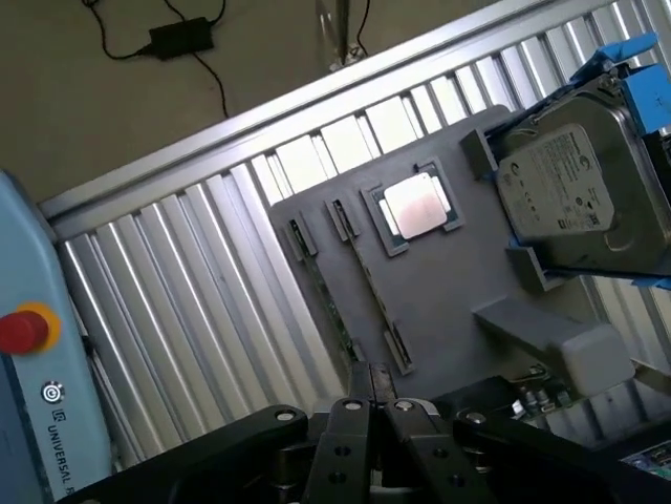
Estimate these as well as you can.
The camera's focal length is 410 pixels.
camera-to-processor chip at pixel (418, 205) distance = 31.3 centimeters
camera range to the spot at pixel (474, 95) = 33.2 centimeters
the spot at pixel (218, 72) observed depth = 117.4 centimeters
